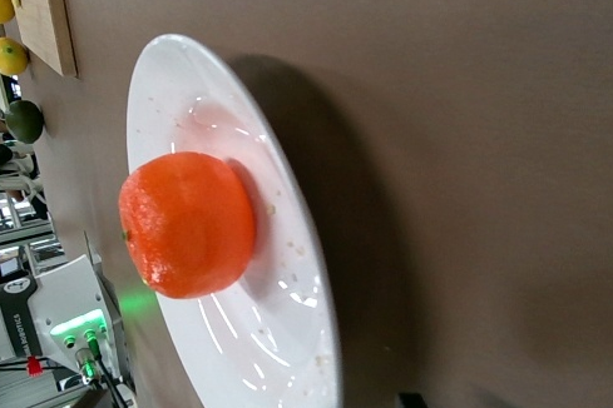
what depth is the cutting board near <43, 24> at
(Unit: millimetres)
581mm
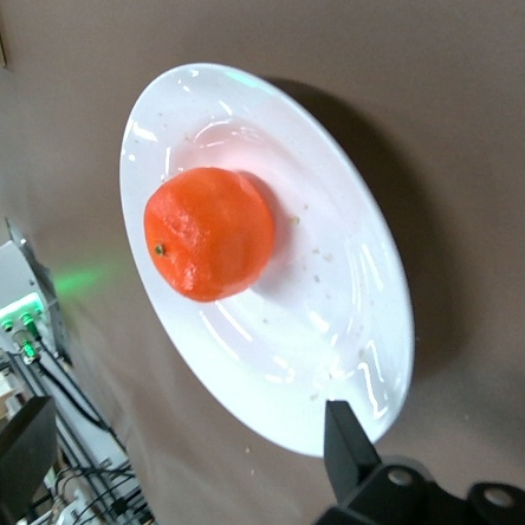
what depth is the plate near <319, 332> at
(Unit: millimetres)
250mm
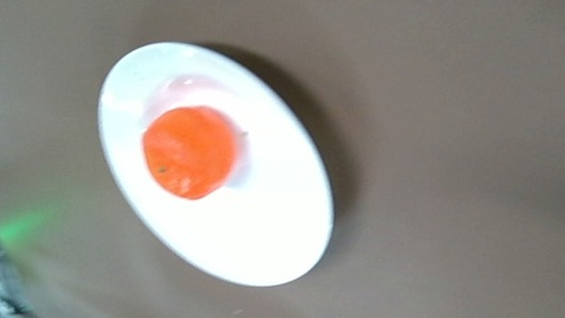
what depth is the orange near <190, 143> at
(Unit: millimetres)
396mm
